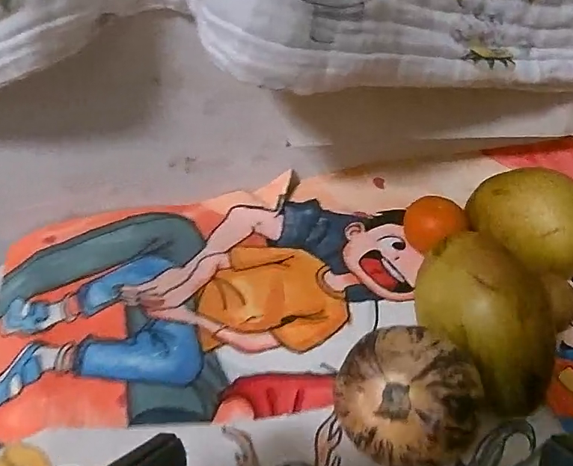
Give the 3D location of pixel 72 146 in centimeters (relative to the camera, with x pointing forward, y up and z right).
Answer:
(29.1, 5.0, -12.0)

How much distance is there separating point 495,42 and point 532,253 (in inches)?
4.46

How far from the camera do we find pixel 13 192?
0.297 meters

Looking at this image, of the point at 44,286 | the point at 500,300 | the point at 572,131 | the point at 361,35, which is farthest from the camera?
the point at 572,131

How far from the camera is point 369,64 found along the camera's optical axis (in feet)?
0.749

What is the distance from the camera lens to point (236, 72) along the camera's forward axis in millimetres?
217

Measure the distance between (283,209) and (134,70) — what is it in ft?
0.377

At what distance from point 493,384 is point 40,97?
0.851 feet

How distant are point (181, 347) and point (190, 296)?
0.110ft

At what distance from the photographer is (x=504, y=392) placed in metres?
0.187

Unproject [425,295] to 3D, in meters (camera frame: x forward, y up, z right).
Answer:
(0.208, -0.024, 0.053)

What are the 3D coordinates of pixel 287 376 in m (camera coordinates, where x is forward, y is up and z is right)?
(0.224, -0.059, 0.000)

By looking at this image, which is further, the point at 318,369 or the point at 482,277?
the point at 318,369

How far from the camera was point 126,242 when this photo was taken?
0.292 m

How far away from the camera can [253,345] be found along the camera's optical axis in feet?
0.783

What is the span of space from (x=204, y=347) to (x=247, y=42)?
129mm

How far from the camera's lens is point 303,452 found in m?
0.192

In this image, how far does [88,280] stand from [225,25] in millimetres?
143

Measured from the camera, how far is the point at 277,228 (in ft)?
1.005

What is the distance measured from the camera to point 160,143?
0.302 metres

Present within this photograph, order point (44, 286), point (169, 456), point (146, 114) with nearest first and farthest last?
point (169, 456)
point (44, 286)
point (146, 114)

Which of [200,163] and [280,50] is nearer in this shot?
[280,50]
